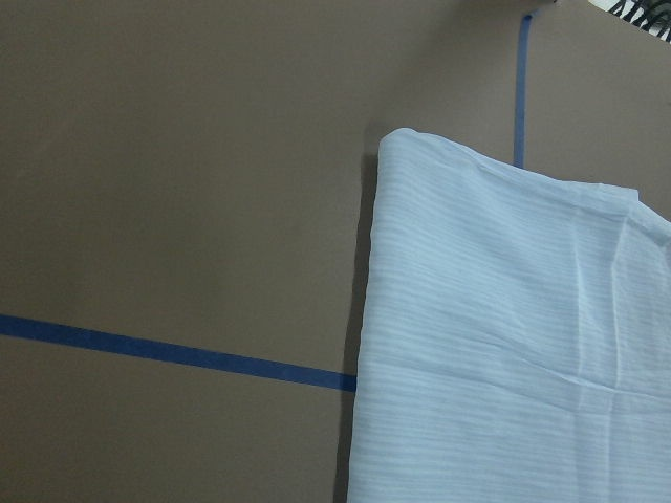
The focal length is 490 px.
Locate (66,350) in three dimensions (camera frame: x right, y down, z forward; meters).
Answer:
(-0.139, 0.050, 0.252)

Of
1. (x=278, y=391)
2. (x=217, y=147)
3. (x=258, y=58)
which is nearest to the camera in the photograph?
(x=278, y=391)

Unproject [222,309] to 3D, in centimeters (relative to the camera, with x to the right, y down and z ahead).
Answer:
(-6.6, 3.2, 28.4)

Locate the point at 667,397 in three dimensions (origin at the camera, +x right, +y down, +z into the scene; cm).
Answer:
(26.4, 11.4, 38.6)

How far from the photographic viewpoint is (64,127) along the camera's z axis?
27.7 cm

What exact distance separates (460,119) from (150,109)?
227mm

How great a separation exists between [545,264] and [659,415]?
0.149 metres

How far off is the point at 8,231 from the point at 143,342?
0.091 m

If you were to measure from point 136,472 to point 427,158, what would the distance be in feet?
0.882

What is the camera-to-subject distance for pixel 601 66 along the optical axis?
0.456 m

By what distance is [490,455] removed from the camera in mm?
322

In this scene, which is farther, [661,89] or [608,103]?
[661,89]

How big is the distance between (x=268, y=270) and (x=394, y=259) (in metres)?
0.086

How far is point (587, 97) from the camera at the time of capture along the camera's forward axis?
0.439 m

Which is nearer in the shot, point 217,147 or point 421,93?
point 217,147

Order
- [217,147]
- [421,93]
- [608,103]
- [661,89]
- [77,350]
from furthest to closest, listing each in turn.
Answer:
[661,89] → [608,103] → [421,93] → [217,147] → [77,350]

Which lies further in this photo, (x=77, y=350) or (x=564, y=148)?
(x=564, y=148)

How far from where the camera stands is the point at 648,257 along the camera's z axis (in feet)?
1.367

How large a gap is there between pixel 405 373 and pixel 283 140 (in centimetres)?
17.1

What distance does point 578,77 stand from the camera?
0.441 meters

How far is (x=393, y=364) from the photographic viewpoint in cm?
30.8

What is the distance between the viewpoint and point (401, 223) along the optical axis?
1.103 feet

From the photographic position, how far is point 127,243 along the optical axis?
0.900 ft
